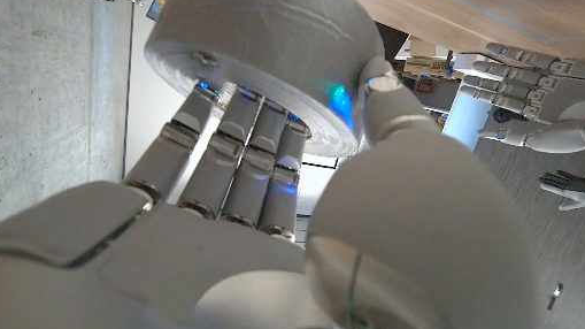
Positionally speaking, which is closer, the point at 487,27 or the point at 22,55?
the point at 487,27

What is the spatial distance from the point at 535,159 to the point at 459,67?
3.548 feet

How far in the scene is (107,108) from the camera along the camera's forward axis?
1.653 metres

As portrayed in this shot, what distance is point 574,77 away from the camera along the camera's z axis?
372mm

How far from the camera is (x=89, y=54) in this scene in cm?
128.6

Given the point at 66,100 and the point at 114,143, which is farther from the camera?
the point at 114,143

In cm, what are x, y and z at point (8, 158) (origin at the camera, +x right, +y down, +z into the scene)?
(-94.3, -2.0, 80.5)

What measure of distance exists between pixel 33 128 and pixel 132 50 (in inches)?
53.87

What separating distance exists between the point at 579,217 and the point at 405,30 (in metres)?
1.415

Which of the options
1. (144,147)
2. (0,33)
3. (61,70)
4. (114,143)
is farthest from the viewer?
(144,147)

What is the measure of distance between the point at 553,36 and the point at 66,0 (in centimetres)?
159.7

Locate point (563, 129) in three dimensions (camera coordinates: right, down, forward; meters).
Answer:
(0.373, -0.045, 0.367)

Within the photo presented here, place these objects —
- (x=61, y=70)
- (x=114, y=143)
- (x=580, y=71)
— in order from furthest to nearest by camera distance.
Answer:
(x=114, y=143) → (x=61, y=70) → (x=580, y=71)

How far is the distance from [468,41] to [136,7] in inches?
89.07

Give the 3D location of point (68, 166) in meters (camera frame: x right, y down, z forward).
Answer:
(-1.115, 0.007, 1.218)

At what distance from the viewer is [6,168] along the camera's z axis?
2.629 feet

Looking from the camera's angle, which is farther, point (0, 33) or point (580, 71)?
point (0, 33)

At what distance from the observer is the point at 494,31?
580 millimetres

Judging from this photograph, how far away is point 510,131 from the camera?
1.352 ft

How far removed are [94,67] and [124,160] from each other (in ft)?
3.421

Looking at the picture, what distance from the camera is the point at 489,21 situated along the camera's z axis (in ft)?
1.755

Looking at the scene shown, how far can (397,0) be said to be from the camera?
21.23 inches

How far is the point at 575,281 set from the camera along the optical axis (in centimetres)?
135.3
